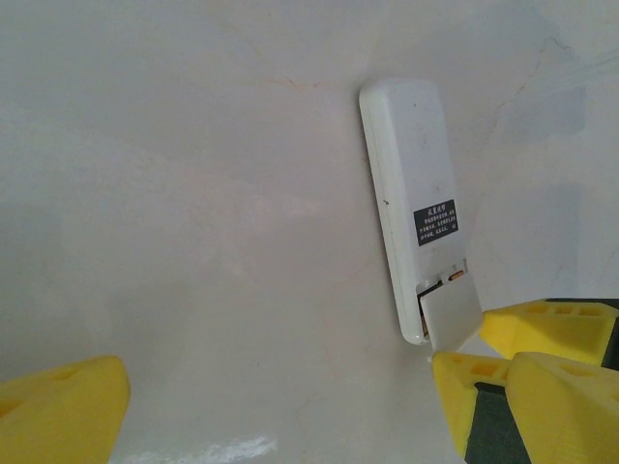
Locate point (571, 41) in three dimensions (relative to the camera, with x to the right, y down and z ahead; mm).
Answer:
(262, -191, 377)

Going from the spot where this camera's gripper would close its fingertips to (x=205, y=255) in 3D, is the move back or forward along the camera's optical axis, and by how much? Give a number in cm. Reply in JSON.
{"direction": "forward", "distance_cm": 4.1}

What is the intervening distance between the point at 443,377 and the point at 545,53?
0.318 metres

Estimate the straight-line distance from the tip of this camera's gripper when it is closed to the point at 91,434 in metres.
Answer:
0.051

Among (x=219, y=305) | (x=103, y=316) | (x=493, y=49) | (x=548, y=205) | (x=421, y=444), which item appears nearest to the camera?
(x=103, y=316)

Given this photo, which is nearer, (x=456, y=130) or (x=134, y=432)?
(x=134, y=432)

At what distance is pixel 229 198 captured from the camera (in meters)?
0.141

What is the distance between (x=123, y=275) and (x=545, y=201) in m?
0.334

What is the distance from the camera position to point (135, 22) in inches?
4.80

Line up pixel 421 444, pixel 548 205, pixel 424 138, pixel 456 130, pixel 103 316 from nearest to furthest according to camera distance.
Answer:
pixel 103 316
pixel 424 138
pixel 421 444
pixel 456 130
pixel 548 205

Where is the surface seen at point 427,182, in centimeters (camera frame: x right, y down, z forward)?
(5.7, -2.4, 18.6)

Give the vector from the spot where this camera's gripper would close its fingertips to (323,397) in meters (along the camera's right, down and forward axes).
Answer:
(0.004, 0.038, 0.073)

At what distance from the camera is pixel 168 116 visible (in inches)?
5.03

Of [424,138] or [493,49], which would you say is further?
[493,49]

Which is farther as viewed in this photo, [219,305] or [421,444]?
[421,444]

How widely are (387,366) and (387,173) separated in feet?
0.318

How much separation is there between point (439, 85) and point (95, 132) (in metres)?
0.192

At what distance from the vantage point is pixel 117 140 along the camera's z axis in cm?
11.8

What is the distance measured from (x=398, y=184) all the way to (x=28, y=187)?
138mm

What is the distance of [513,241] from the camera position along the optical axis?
0.929ft

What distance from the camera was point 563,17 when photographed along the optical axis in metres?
0.365

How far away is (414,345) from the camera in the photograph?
206 millimetres

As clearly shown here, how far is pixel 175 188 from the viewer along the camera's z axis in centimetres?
12.9

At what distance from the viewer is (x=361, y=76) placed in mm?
186

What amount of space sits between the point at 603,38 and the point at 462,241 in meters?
0.423

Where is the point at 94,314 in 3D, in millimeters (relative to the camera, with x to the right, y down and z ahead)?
(-64, 25, 113)

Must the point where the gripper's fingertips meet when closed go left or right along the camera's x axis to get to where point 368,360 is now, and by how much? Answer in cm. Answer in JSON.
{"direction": "right", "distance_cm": 2.7}
